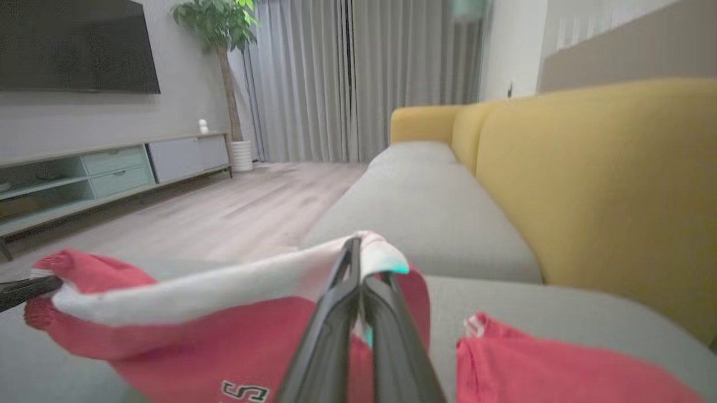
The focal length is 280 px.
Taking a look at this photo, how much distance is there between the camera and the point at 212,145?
2.697 m

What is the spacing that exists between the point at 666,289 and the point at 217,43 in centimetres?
372.0

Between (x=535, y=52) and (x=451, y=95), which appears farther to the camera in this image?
(x=451, y=95)

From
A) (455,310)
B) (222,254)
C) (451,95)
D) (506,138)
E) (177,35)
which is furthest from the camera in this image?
(451,95)

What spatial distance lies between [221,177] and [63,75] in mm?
1531

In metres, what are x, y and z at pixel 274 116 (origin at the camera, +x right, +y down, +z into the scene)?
(-1.157, -1.484, 3.773)

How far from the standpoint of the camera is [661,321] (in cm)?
35.6

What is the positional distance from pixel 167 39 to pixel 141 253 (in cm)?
229.6

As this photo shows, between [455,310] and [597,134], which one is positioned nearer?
[455,310]

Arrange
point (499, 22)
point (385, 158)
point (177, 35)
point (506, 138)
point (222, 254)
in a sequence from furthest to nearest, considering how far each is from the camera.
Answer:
point (177, 35)
point (499, 22)
point (385, 158)
point (222, 254)
point (506, 138)

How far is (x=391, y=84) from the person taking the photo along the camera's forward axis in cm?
334.4

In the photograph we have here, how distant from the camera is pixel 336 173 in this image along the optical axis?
307.8 centimetres

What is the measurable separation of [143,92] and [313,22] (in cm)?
210.6

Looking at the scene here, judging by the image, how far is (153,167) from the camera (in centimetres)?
209.8

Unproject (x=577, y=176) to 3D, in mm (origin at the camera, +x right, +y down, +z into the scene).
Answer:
(403, -88, 499)

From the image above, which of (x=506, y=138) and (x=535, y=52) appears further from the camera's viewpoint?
(x=535, y=52)

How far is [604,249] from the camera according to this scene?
0.469 m

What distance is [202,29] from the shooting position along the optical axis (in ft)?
8.915

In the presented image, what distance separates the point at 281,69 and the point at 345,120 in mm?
1049

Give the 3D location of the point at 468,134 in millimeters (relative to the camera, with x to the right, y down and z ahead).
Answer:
(660, -544, 1659)

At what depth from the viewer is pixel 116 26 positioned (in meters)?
1.985

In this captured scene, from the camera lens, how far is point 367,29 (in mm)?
3189

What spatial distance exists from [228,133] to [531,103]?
2.907 meters
